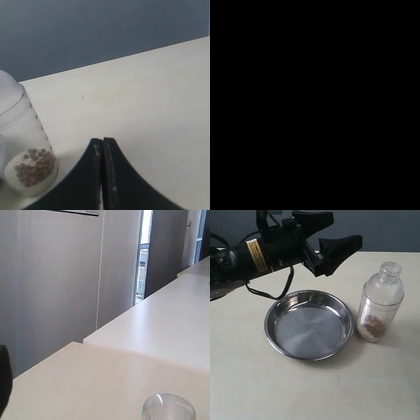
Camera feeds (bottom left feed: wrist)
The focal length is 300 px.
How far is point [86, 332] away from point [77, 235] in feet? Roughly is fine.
2 feet
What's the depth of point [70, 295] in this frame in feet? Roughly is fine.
5 feet
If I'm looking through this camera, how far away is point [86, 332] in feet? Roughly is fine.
6 feet
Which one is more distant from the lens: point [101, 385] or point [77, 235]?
point [77, 235]
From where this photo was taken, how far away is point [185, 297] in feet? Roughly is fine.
5 feet
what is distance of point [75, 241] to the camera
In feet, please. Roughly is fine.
5 feet
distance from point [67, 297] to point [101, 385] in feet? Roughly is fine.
3 feet
